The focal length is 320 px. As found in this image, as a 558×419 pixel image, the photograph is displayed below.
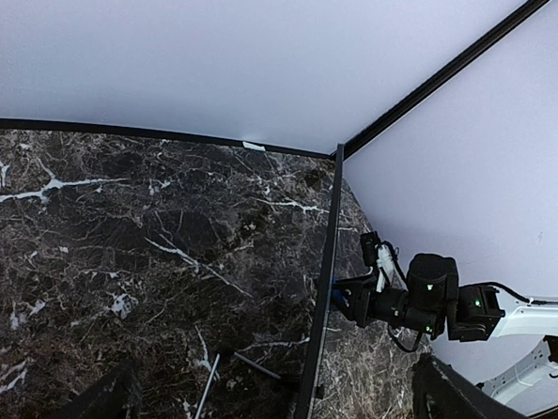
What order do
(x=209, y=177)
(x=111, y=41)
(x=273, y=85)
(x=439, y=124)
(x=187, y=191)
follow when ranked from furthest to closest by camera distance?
(x=439, y=124), (x=273, y=85), (x=209, y=177), (x=187, y=191), (x=111, y=41)

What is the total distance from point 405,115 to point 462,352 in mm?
712

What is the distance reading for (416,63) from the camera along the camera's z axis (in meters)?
0.684

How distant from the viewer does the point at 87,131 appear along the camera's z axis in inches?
15.13

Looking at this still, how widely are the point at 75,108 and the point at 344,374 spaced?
58.0cm

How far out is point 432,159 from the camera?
824 millimetres

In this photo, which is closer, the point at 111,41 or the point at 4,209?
the point at 4,209

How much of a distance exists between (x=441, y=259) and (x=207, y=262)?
0.326 metres

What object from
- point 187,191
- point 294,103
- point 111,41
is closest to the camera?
point 111,41

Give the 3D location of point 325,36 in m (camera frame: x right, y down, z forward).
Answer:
(0.079, -0.290, 0.485)

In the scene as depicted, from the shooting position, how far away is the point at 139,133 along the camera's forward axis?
0.454 metres

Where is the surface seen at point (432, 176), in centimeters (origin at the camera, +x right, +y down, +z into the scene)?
(42.7, -9.2, 82.5)

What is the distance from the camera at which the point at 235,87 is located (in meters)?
0.510

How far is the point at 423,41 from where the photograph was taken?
609mm

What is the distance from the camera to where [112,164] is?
0.390m

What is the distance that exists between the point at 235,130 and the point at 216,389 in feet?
1.552

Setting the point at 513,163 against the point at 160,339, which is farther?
the point at 513,163

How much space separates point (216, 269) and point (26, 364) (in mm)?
271

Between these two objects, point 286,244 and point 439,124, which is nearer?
point 286,244

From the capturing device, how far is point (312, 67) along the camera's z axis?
1.803 feet

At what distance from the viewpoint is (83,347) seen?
0.830ft

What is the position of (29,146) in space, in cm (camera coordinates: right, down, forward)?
(-30.5, -7.8, 30.8)

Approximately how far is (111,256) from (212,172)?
0.244m
